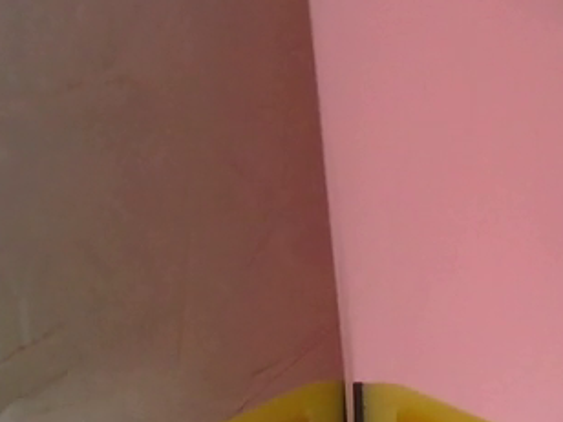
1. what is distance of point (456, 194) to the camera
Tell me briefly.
The photo places point (456, 194) at a depth of 15.7 cm.
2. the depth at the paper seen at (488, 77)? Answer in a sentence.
From the look of it, the paper seen at (488, 77) is 15.8 cm from the camera.
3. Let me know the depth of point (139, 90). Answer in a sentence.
In this image, the depth of point (139, 90) is roughly 10.7 cm.
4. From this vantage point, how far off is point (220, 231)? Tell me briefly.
Point (220, 231) lies at roughly 12.0 cm from the camera.
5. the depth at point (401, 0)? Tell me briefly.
From the lens, point (401, 0) is about 13.8 cm away.
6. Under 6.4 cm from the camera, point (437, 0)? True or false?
False
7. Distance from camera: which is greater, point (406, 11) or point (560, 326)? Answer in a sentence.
Between point (406, 11) and point (560, 326), the one lying at greater depth is point (560, 326).
